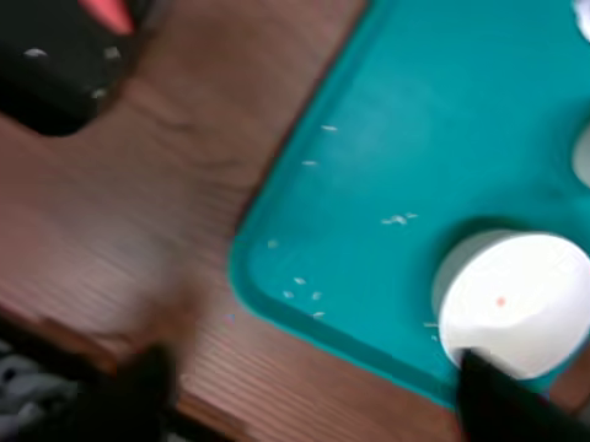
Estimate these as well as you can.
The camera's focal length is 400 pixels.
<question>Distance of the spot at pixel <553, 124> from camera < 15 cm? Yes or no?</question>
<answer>No.</answer>
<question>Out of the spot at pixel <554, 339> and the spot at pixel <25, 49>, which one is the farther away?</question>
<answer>It's the spot at pixel <554, 339>.</answer>
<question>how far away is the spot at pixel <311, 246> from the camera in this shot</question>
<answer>Somewhere near 29.9 cm.</answer>
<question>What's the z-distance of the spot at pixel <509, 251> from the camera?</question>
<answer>Approximately 30.4 cm.</answer>
